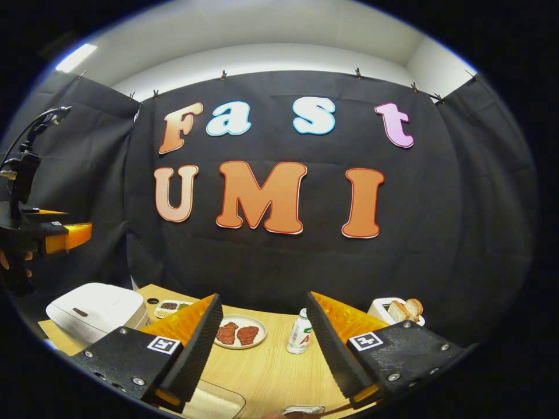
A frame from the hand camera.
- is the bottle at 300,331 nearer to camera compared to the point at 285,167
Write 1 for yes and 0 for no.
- 1
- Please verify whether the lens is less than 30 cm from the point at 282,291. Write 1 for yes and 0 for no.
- 0
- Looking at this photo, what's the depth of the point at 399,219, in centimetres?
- Roughly 68.2 cm.
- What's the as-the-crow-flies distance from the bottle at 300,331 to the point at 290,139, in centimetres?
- The distance is about 77.9 cm.
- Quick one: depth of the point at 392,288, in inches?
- Somewhere near 26.6 in.
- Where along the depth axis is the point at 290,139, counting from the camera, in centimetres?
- Close to 74.5 cm.
